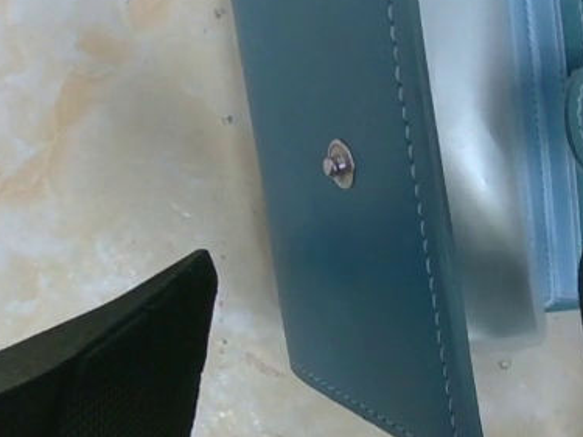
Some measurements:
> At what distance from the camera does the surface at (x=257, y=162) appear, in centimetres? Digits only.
17.3
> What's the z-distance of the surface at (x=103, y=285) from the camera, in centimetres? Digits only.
18.6
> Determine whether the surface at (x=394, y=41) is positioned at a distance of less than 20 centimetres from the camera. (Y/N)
Y
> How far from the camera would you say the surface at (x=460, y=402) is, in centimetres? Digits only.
10.5
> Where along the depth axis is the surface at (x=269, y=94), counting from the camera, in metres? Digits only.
0.142
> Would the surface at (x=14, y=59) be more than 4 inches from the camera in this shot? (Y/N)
Y
